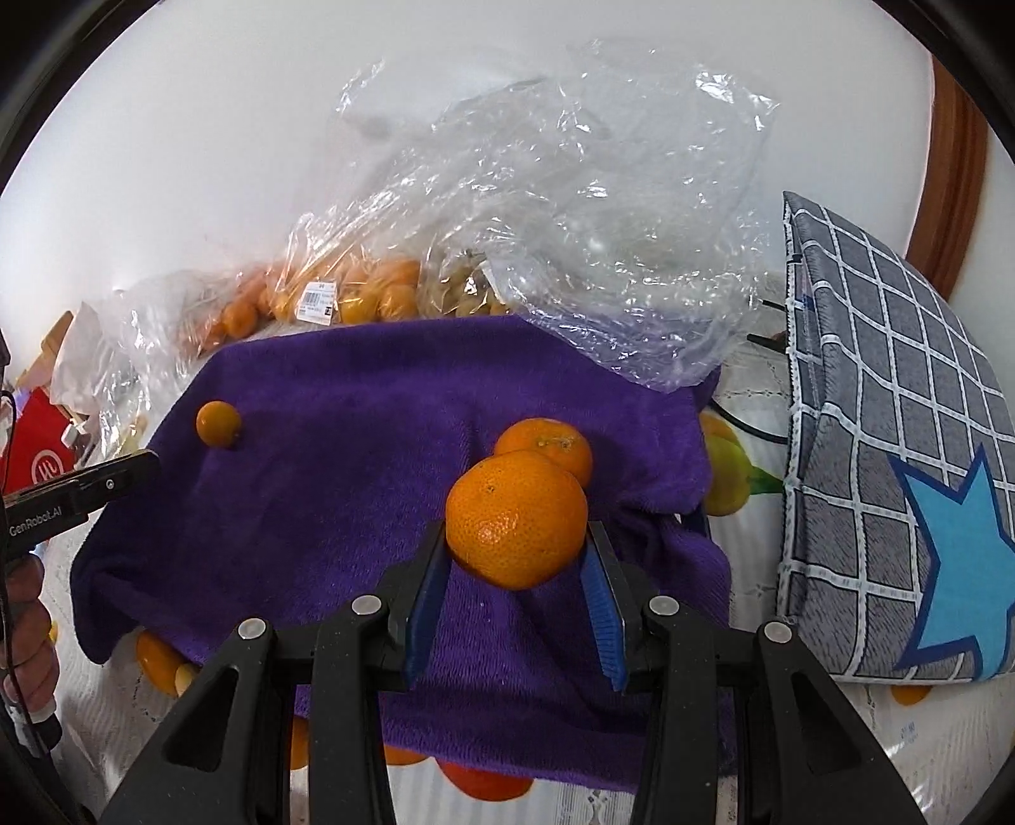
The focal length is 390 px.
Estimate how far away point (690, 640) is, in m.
0.062
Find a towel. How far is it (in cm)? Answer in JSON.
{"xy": [361, 422], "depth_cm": 21.8}
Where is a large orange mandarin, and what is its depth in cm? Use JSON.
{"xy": [516, 514], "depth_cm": 9.8}
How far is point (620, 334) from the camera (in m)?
0.186
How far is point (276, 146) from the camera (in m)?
0.268
